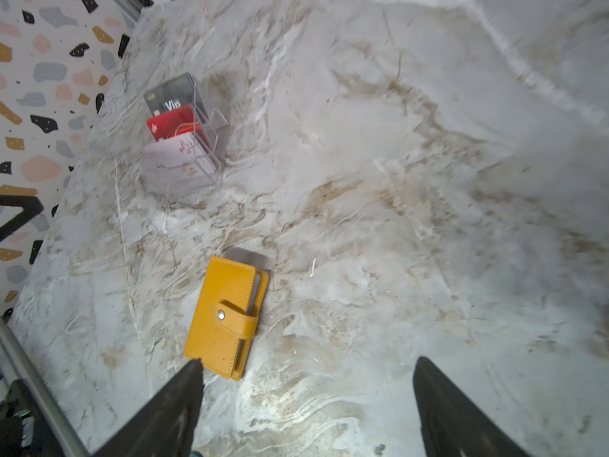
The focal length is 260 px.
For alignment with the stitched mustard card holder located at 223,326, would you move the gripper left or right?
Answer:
Left.
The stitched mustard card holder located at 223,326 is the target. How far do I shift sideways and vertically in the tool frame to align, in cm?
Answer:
8.4 cm left; 11.4 cm down.
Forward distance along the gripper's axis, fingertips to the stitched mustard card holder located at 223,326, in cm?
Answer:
12.8 cm.
